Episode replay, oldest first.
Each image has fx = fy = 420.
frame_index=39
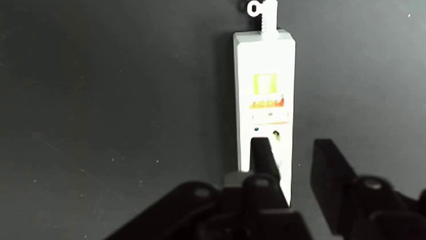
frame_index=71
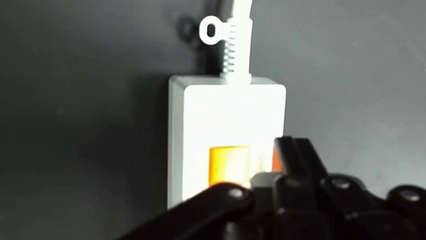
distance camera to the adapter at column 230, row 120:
192 millimetres.
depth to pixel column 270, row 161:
203 millimetres.
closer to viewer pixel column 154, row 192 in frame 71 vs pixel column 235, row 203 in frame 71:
Pixel column 235, row 203 in frame 71.
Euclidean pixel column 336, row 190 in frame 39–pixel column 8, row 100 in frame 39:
356 millimetres.
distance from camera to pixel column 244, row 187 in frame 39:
126 millimetres.
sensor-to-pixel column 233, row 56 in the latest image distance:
202 millimetres.
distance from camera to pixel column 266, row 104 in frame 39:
378 millimetres.
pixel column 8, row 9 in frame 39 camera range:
366 millimetres.
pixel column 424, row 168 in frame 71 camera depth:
281 millimetres.
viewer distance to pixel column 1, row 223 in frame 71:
213 millimetres.
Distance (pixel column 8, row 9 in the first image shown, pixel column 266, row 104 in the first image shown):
240 millimetres.
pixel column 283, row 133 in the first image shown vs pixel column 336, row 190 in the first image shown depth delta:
262 millimetres.
